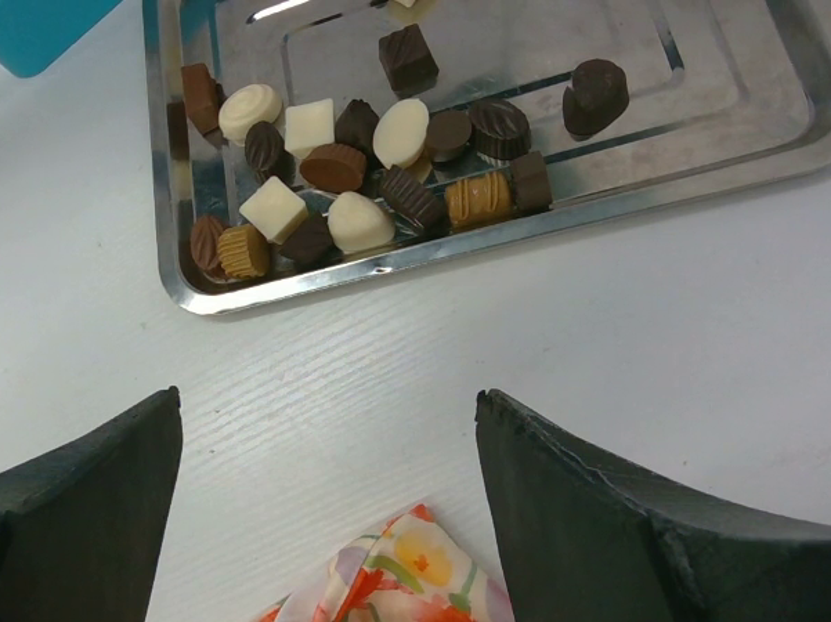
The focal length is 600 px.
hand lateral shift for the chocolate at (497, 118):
right 8.3 cm
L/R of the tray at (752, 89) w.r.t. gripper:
right
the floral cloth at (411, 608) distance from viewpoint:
25.3 cm
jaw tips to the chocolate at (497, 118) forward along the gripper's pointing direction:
19.0 cm
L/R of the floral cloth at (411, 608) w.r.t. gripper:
right
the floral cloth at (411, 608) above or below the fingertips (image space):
below
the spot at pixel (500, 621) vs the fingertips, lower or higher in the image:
lower
